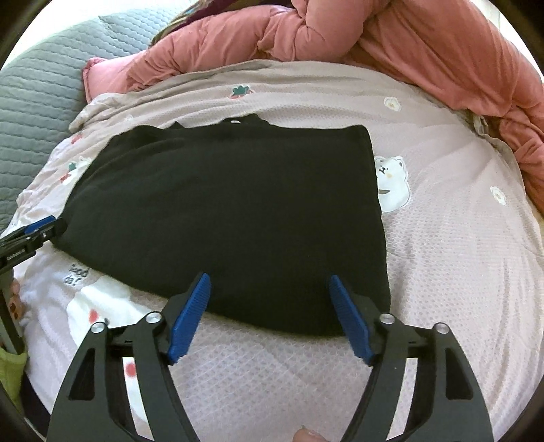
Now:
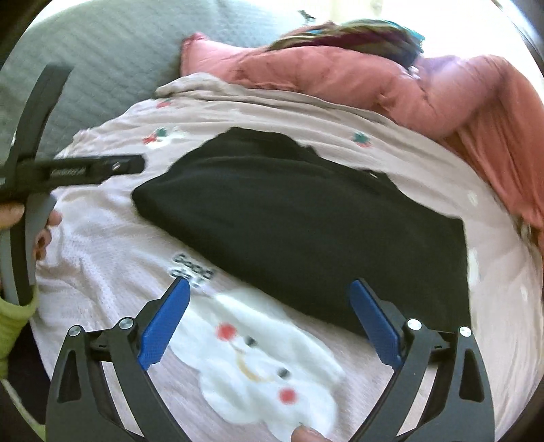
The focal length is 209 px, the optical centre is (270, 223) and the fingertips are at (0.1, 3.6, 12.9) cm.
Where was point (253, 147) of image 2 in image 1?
[122, 148]
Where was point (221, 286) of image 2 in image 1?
[90, 280]
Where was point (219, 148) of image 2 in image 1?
[100, 162]
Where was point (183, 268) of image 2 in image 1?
[71, 274]
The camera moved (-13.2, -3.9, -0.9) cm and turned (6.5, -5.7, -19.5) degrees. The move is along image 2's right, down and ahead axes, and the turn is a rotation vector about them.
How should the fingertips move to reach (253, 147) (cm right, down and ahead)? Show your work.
Same point in image 1: (122, 148)
Lens distortion: too large to triangulate
Depth ~ 29.5 cm
Right of the camera ~ -2.5 cm
Down from the camera ~ -11.3 cm
From the fingertips = (right, down, depth) - fingertips = (-2.5, -11.3, 29.5) - (0.1, 3.6, 12.9) = (-2.6, -14.9, 16.6) cm
Between the fingers? no
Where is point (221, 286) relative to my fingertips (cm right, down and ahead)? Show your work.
Same point in image 1: (90, 280)
Lens distortion: too large to triangulate
Depth ~ 16.6 cm
Right of the camera ~ -4.1 cm
Down from the camera ~ 5.2 cm
From the fingertips = (right, down, depth) - fingertips = (-4.1, 5.2, 16.6) - (0.1, 3.6, 12.9) = (-4.2, 1.6, 3.7) cm
Between the fingers? no
